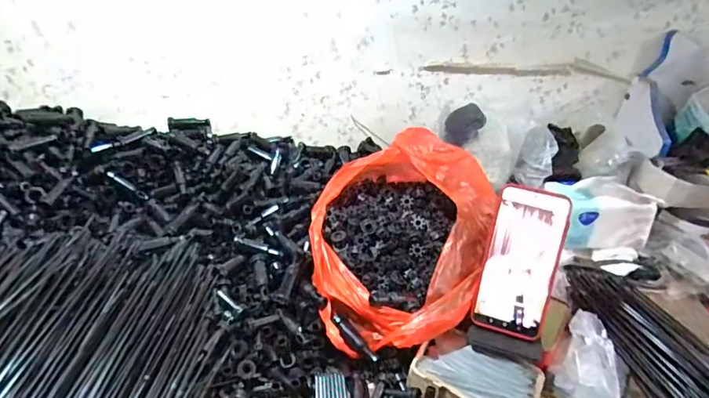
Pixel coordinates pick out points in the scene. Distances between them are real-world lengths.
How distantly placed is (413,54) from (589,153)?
354 mm

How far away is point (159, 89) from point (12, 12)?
219 millimetres

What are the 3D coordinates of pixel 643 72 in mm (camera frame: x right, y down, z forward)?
(532, -233, 854)

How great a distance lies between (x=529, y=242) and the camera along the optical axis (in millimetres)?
516

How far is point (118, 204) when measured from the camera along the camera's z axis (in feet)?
2.32

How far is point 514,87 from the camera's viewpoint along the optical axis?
83.7 centimetres

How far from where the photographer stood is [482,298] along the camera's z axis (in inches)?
20.84

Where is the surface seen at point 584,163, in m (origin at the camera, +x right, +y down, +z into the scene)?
(0.406, -0.063, 0.818)

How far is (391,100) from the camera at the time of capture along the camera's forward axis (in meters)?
0.82

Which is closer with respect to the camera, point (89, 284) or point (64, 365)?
point (64, 365)

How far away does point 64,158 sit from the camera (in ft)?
2.29

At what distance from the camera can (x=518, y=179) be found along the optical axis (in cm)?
80.2

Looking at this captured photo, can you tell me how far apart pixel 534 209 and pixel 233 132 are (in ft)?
1.69

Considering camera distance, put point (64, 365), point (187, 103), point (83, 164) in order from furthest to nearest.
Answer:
1. point (187, 103)
2. point (83, 164)
3. point (64, 365)

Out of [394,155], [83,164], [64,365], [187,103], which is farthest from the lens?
[187,103]

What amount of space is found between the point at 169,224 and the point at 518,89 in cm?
63.6

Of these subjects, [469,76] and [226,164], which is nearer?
[226,164]

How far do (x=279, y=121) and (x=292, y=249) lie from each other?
308 mm

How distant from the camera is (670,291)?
71.0 centimetres

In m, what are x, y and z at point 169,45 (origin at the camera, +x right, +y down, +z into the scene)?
(-0.292, -0.243, 0.733)

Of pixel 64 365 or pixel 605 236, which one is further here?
pixel 605 236

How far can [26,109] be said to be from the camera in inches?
28.90

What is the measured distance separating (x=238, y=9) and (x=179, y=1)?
0.281 feet
